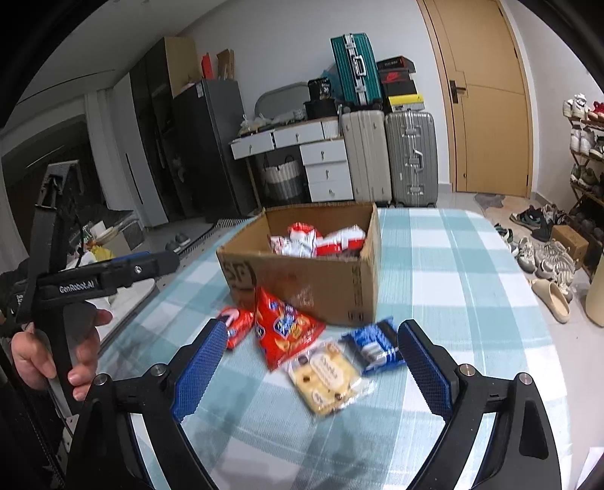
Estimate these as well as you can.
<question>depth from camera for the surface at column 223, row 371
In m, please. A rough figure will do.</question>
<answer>About 0.3 meters from the camera.</answer>
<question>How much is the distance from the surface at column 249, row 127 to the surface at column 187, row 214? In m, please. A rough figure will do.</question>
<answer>About 1.4 meters apart.</answer>
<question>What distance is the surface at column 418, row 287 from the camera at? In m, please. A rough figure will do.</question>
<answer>That's 0.3 meters.</answer>
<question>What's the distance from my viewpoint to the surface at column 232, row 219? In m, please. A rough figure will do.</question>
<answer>I'd estimate 2.5 meters.</answer>
